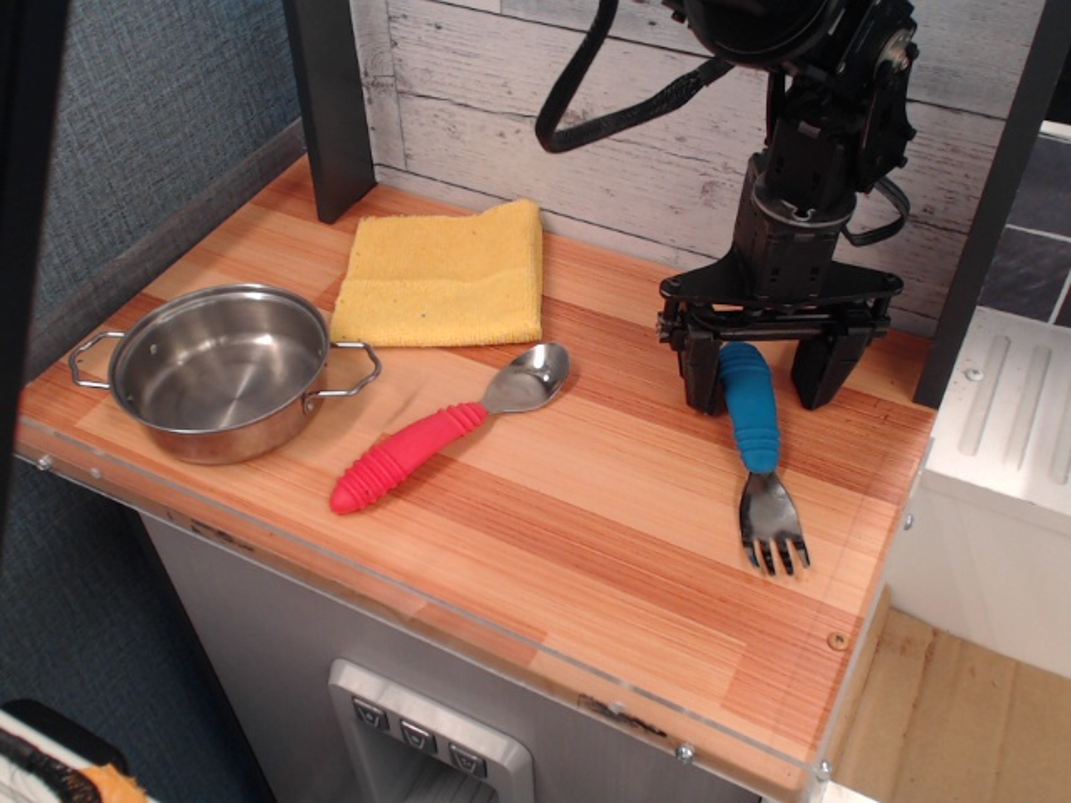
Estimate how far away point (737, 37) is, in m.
0.289
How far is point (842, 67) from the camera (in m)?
0.323
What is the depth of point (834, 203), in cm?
38.7
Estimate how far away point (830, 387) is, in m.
0.461
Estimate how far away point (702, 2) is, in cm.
28.8
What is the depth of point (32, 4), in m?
0.128
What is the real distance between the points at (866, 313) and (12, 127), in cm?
37.3
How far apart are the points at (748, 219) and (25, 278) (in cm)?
33.3
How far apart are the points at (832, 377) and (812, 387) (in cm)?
2.2
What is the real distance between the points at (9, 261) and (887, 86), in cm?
29.3
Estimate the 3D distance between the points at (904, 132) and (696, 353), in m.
0.120
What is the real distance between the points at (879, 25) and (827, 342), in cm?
16.0
